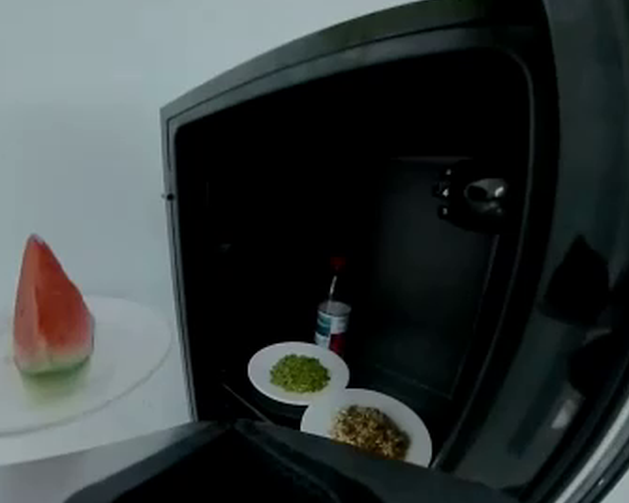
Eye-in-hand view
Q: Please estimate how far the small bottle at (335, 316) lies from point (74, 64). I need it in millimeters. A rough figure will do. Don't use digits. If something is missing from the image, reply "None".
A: seven hundred three millimetres
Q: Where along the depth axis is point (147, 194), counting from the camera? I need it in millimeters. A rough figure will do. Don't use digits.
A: five hundred forty-four millimetres
